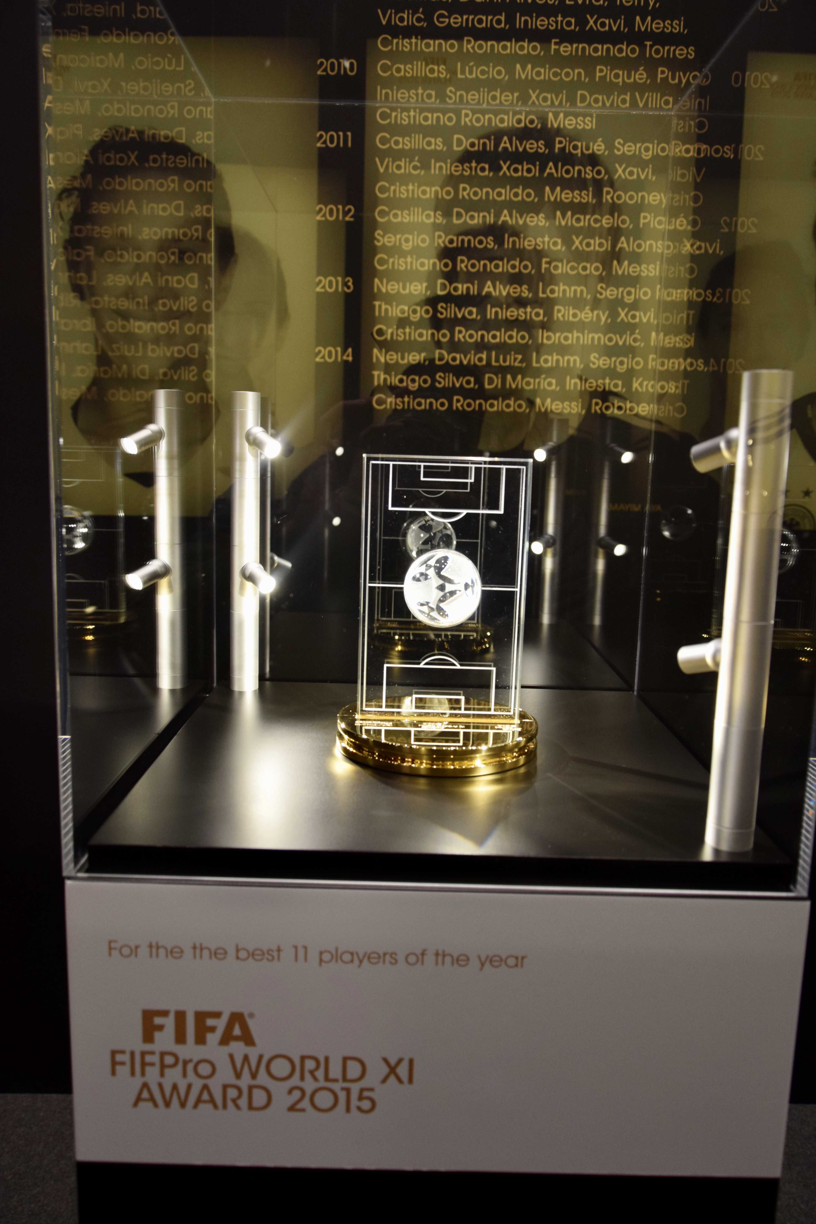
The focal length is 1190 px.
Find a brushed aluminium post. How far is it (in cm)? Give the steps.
Location: (750, 605)
Edges: (728, 847), (768, 370)
Size in the image = sqrt((768 - 728)^2 + (847 - 370)^2) = 479 px
True size: about 32.2 cm
Depth = focal length * true size / size in the image = 1190 * 32.2 / 479 = 80.0 cm
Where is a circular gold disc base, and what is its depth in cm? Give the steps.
Location: (436, 752)
Edges: (338, 744), (533, 754)
Size in the image = sqrt((533 - 338)^2 + (754 - 744)^2) = 195 px
True size: about 15.7 cm
Depth = focal length * true size / size in the image = 1190 * 15.7 / 195 = 95.8 cm
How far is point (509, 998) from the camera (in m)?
0.81
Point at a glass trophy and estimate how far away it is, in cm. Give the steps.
Location: (440, 617)
Edges: (436, 774), (448, 458)
Size in the image = sqrt((448 - 436)^2 + (774 - 458)^2) = 316 px
True size: about 26.3 cm
Depth = focal length * true size / size in the image = 1190 * 26.3 / 316 = 99.0 cm
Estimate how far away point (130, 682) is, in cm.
106.0
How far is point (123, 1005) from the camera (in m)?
0.81
